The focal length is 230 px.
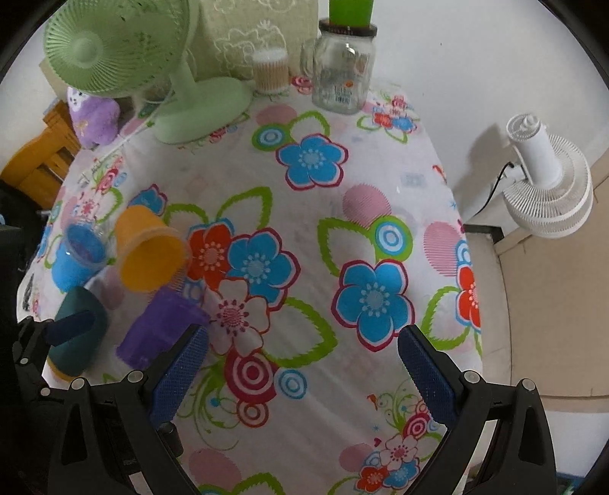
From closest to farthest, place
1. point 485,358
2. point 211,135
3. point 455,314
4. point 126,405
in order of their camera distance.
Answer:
1. point 126,405
2. point 455,314
3. point 211,135
4. point 485,358

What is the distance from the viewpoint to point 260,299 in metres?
0.21

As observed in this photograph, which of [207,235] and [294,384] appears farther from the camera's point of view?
[207,235]

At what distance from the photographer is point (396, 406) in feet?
0.57

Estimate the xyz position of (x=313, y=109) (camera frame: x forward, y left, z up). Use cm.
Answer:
(29.6, -1.6, 22.4)

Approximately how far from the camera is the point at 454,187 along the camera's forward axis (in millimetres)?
648

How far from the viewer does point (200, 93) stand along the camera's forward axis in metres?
0.28

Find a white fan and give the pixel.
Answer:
(548, 183)

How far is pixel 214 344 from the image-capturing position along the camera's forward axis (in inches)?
7.72

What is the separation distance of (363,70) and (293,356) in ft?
1.11

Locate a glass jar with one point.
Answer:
(343, 76)

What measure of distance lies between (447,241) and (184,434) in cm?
34.6

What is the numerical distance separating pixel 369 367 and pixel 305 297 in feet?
0.29

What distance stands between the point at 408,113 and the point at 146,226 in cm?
39.4

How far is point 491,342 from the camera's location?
2.792 ft

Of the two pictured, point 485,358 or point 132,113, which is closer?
point 132,113

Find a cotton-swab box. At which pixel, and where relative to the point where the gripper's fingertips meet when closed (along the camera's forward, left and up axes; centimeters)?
(270,71), offset (13.9, 5.0, 32.5)

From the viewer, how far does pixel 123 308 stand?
0.674 ft

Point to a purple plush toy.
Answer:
[95, 114]

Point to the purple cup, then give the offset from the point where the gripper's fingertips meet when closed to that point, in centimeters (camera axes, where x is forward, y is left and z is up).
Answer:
(160, 328), offset (1.6, 10.7, -1.3)

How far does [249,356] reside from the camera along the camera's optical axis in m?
0.19

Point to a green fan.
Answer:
[126,50]

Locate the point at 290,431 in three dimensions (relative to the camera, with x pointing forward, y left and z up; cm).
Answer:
(16.9, 1.1, -15.2)
